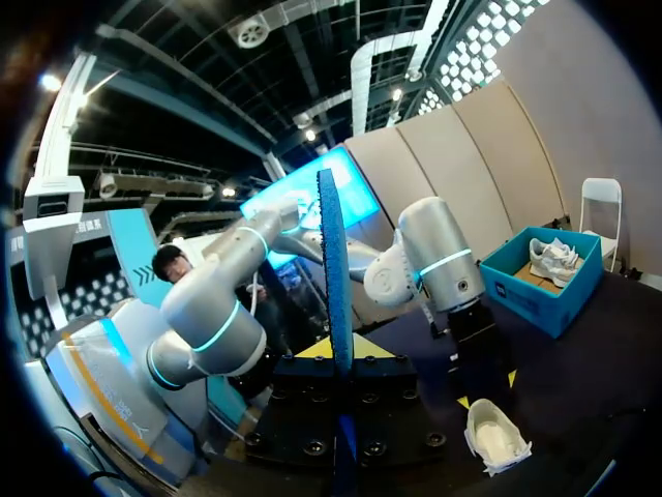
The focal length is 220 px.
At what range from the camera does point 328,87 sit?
396.5 centimetres

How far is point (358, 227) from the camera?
190.3 cm

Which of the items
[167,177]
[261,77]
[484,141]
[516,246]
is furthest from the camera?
[167,177]

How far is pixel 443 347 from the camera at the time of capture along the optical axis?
1.987ft

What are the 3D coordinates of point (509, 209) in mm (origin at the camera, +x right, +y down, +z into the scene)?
(1942, -533, 2018)

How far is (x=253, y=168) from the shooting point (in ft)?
17.89

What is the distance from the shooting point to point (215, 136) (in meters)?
3.67

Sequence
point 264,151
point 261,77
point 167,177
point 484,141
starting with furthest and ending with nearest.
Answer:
1. point 264,151
2. point 167,177
3. point 261,77
4. point 484,141

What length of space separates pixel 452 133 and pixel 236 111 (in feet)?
13.32

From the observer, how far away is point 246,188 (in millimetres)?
5880

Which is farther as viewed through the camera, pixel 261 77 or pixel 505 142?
pixel 261 77

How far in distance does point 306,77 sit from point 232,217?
14.780 feet

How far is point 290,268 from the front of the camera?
7.227 feet

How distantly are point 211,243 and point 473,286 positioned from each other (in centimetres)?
288.3

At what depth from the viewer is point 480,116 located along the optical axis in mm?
1699

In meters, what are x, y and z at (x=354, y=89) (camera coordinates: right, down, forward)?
(0.181, -3.599, 3.762)

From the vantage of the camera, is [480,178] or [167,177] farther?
[167,177]

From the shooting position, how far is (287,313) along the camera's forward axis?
229.3 centimetres

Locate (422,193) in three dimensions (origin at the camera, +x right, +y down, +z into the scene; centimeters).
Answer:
(76.6, -61.4, 202.8)

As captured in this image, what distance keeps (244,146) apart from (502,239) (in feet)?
17.56

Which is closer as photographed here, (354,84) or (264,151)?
(354,84)

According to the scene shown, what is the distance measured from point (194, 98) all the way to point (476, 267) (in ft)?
14.89

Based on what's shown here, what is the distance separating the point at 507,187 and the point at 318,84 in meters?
4.31
